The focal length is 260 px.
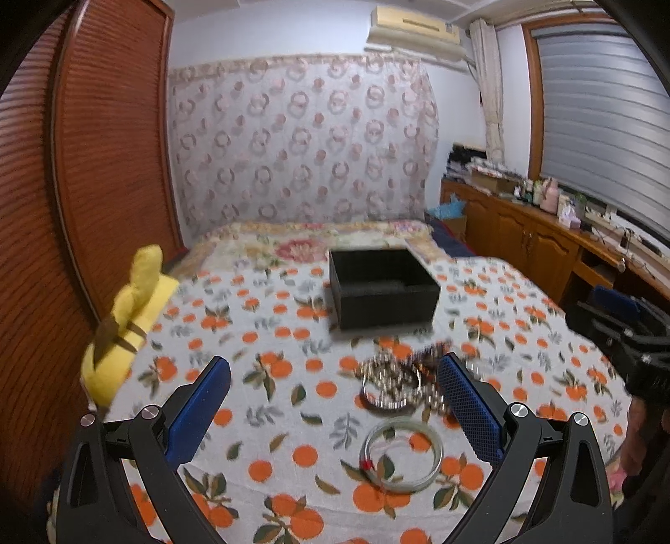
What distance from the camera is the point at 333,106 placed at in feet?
5.715

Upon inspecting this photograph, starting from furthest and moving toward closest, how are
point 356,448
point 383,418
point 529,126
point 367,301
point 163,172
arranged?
point 529,126, point 163,172, point 367,301, point 383,418, point 356,448

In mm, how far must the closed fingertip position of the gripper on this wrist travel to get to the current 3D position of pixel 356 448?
122

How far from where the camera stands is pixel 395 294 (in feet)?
0.978

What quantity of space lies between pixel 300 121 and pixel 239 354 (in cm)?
206.1

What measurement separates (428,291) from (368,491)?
0.232m

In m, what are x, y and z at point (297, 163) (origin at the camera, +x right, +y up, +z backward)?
(-0.304, 1.005, -1.959)

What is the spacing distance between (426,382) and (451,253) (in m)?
1.116

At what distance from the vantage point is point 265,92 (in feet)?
5.240

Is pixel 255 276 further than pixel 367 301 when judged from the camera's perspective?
Yes

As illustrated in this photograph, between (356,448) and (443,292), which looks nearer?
(356,448)

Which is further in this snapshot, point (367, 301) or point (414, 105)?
point (414, 105)

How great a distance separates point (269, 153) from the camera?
187.5 centimetres

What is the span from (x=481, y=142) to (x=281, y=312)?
254.8 cm

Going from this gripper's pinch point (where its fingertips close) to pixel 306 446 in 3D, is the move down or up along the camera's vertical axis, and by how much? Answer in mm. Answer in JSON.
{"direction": "down", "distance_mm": 105}

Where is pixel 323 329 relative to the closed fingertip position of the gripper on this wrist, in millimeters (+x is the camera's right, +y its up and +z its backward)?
(-13, -22, -194)

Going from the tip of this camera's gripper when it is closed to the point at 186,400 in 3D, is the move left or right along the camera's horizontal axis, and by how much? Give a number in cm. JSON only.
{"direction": "left", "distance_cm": 5.1}

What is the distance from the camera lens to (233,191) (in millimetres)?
1981

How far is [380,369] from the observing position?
0.264 metres

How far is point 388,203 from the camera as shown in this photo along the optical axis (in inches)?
87.38

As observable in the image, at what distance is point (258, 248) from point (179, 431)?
1.253 metres

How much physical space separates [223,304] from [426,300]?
29.1 centimetres

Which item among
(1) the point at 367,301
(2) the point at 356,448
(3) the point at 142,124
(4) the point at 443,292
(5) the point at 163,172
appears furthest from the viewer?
(5) the point at 163,172

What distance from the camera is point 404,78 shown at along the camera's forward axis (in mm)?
1634

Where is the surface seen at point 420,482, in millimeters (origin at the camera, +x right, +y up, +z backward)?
(70, -161, -156)

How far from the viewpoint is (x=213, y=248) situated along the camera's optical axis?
3.753 ft

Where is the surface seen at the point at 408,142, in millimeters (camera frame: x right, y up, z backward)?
(641, 1243, -1939)
